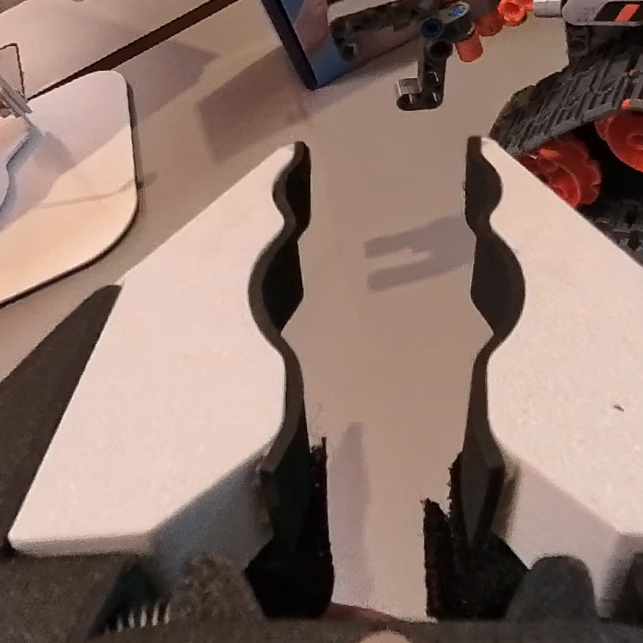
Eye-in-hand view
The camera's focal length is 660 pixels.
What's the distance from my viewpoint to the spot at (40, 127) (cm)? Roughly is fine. About 40 cm
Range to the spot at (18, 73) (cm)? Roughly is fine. About 46 cm
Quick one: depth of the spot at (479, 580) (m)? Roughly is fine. About 0.19 m
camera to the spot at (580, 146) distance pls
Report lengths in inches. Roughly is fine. About 8 in
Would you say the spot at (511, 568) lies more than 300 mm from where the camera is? No
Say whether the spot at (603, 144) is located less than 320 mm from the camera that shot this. Yes
